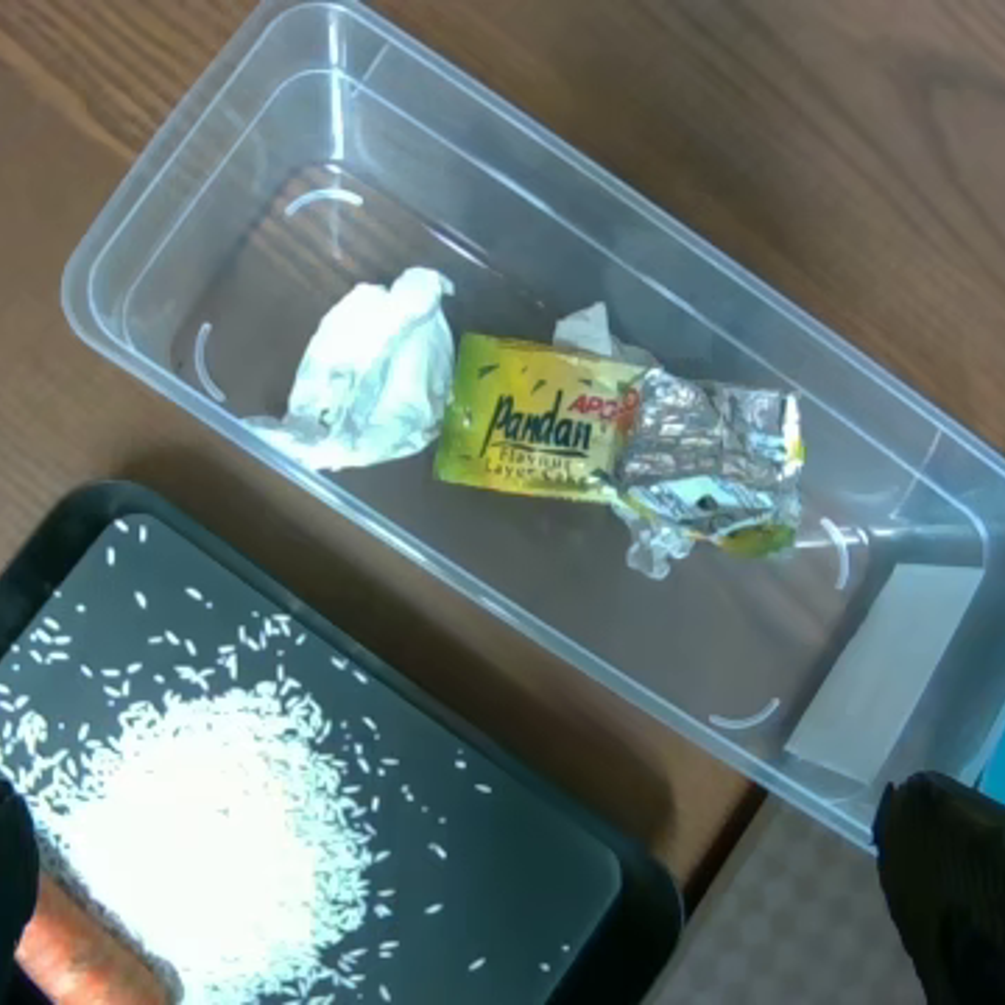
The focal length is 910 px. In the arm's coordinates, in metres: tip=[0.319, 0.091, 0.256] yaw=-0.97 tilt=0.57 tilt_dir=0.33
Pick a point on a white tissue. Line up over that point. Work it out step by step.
White tissue: at (372, 375)
Going straight down, the gripper lands at: (333, 649)
Gap right in the image: about 0.011 m
Gap up in the image: about 0.101 m
Image right, in the arm's axes = (cos(yaw), sin(yaw)) = (cos(-0.97), sin(-0.97)) = (0.565, -0.825)
Image up, in the arm's axes = (-sin(yaw), cos(yaw)) = (0.825, 0.565)
Move = gap right * image right + gap up * image up = 0.011 * (0.565, -0.825) + 0.101 * (0.825, 0.565) = (0.090, 0.048) m
Goal = tip + move = (0.319, 0.091) + (0.090, 0.048) = (0.409, 0.139) m
Distance to move = sqrt(0.090^2 + 0.048^2) = 0.102 m
Lined up before the move (within 0.02 m)? 0.102 >= 0.02, so no
